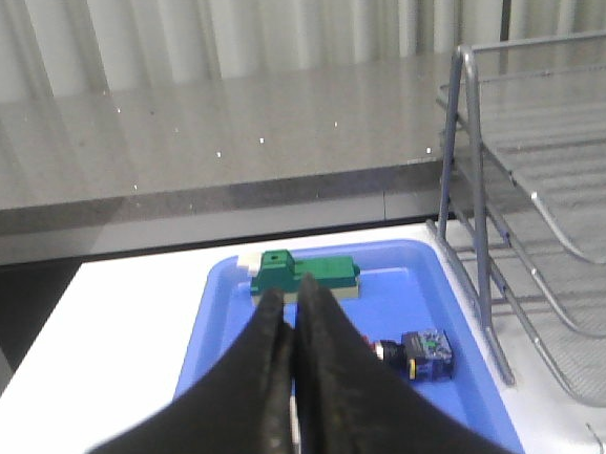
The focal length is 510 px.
* **3D dist the spot at pixel (150, 223) to the spot at pixel (584, 331):** 52.0 centimetres
* **the spot at pixel (126, 236) vs the spot at pixel (512, 411) closest:** the spot at pixel (512, 411)
* **distance from camera to the spot at pixel (442, 394):** 44.2 centimetres
* **Euclidean the spot at pixel (220, 299)–the spot at pixel (442, 394):** 25.1 centimetres
* **the spot at pixel (437, 439) camera depth:** 6.4 centimetres
